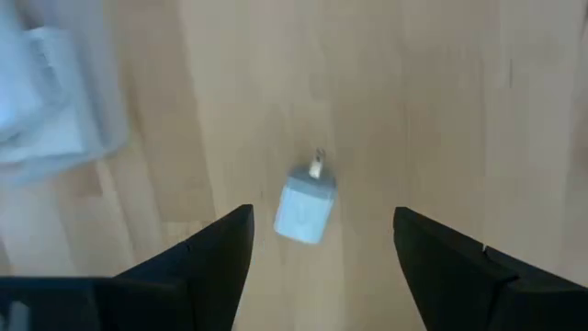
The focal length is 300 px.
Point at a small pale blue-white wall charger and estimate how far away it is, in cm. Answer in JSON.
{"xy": [309, 192], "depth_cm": 18.0}
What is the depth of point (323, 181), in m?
0.197
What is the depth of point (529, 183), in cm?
18.3
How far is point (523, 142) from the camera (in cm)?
17.9
